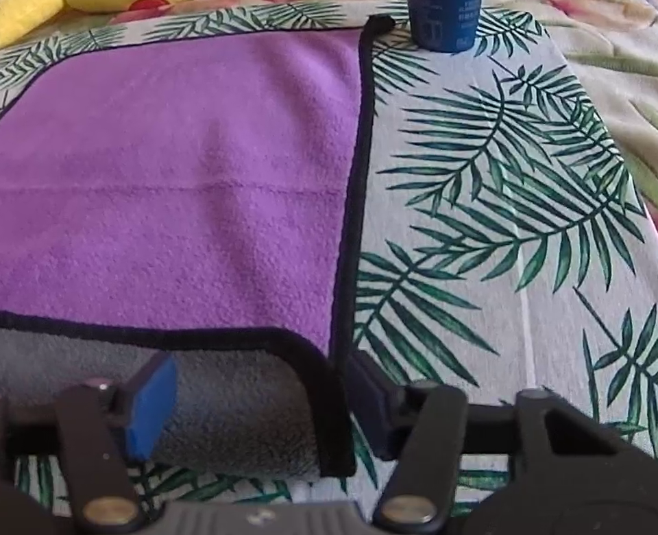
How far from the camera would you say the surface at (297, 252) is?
approximately 21 centimeters

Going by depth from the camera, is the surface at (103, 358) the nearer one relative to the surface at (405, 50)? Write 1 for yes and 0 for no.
1

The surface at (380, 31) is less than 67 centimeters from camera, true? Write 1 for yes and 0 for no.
1

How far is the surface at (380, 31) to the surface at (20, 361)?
approximately 32 centimeters

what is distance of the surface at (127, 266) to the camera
approximately 21 centimeters

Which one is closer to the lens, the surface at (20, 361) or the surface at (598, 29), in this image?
the surface at (20, 361)

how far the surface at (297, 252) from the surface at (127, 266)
approximately 8 centimeters

